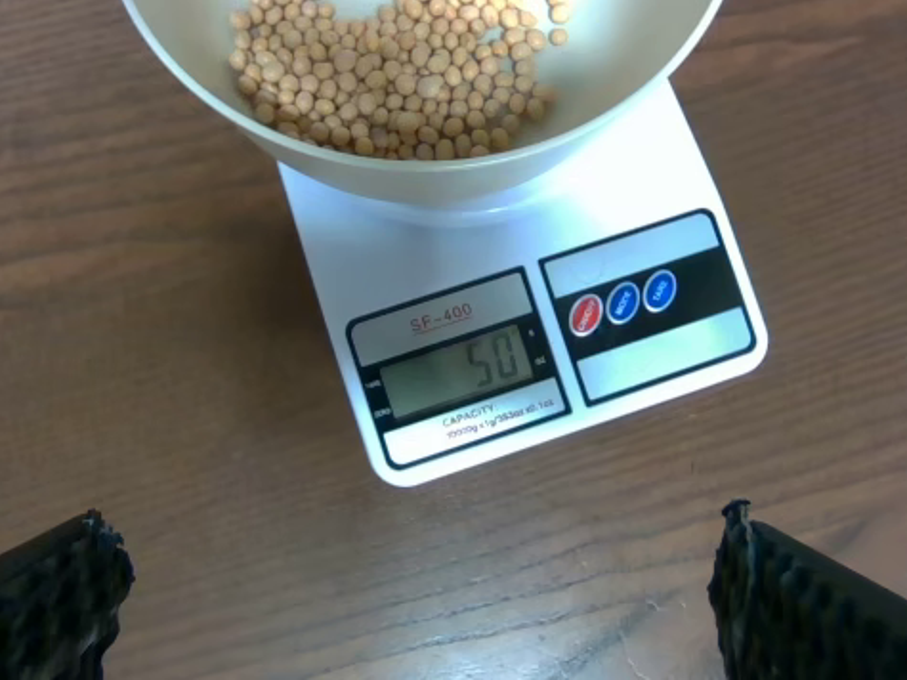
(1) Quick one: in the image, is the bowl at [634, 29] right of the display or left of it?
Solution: Right.
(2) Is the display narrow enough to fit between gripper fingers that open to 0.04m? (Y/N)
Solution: Y.
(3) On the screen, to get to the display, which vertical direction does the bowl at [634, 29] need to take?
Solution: Down.
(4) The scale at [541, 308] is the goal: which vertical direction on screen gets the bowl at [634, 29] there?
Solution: Down.
